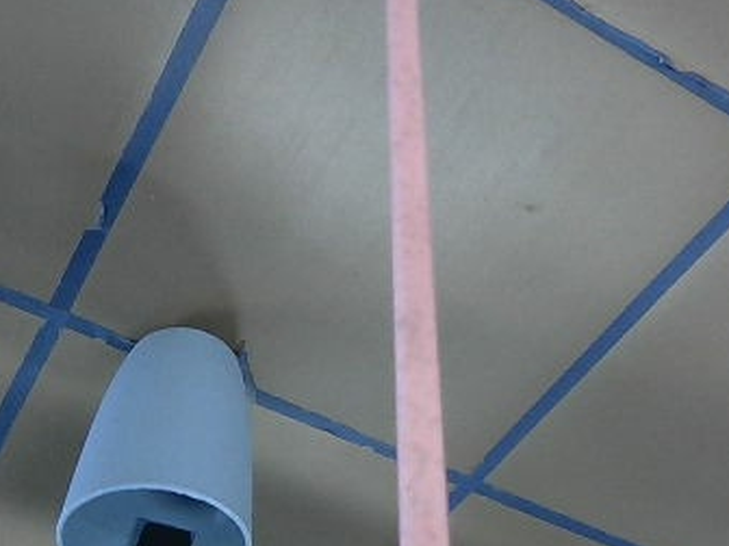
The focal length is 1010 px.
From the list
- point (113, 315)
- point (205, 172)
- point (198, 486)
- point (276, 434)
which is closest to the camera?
point (198, 486)

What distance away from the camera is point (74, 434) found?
526 millimetres

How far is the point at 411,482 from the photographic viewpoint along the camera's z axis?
6.07 inches

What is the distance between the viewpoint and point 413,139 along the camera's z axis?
18.7cm

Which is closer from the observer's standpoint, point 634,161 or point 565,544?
point 634,161

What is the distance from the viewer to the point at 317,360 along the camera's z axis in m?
0.498

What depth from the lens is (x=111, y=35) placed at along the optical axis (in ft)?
1.296

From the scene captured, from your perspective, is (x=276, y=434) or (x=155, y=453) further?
(x=276, y=434)

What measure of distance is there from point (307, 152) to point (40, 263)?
0.447 ft

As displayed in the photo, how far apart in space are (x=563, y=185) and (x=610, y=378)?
0.120 metres

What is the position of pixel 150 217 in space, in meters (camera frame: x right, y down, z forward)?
(-0.094, -0.024, 0.445)

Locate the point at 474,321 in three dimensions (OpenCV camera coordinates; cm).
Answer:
(5.2, 2.3, 48.4)

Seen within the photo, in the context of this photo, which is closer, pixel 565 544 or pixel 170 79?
pixel 170 79

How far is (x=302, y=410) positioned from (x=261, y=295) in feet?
0.254

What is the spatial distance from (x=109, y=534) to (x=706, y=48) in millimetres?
324

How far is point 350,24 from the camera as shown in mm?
394

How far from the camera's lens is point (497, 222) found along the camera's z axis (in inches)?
17.69

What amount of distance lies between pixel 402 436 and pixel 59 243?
0.328m

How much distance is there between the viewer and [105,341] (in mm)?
488

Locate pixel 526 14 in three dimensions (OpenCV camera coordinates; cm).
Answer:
(6.2, -9.9, 39.3)

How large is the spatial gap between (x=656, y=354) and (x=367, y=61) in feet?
0.691

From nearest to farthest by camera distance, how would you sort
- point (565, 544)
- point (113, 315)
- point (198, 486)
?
point (198, 486) → point (113, 315) → point (565, 544)

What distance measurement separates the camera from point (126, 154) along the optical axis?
0.426m
